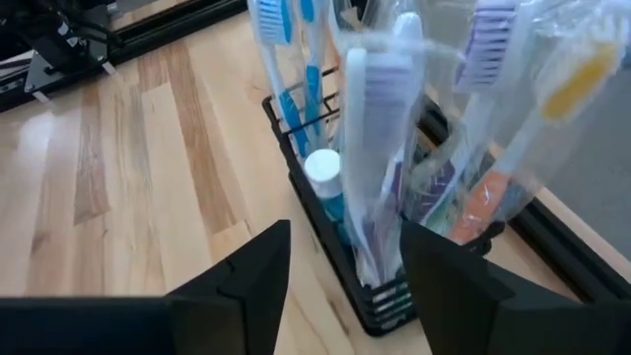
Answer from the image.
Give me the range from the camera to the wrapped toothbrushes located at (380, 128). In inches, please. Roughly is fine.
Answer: That's 4 in.
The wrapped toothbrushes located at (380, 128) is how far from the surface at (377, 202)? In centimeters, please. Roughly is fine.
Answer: I get 4 cm.
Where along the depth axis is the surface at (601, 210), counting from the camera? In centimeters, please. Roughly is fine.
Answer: Depth: 23 cm.
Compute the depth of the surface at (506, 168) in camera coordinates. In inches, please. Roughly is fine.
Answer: It's about 5 in away.
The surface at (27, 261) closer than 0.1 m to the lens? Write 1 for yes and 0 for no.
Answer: 0
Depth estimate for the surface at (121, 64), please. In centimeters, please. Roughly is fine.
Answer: 50 cm, roughly.
